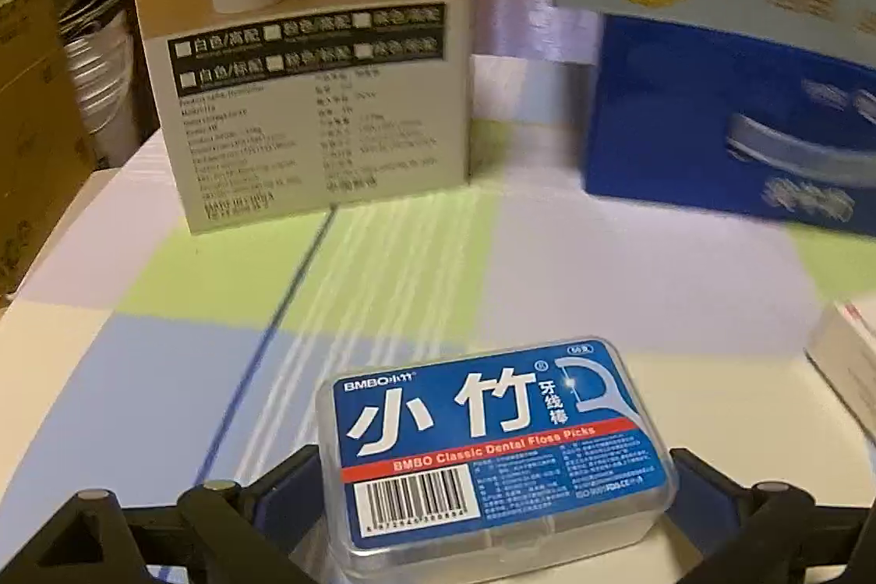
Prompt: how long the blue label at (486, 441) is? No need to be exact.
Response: 3 inches

